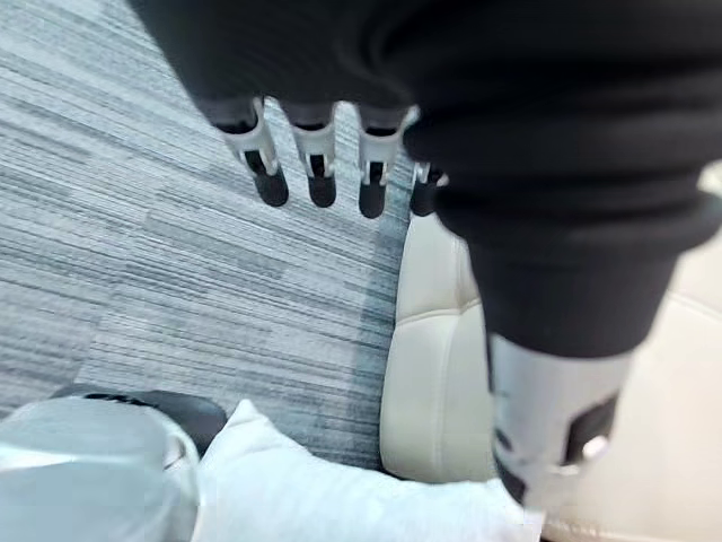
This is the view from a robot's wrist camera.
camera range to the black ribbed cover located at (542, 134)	4.3 centimetres
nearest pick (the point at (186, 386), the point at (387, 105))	the point at (387, 105)
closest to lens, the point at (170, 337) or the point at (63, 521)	the point at (63, 521)
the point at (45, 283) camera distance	40.9 centimetres
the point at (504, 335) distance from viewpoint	6.4 centimetres
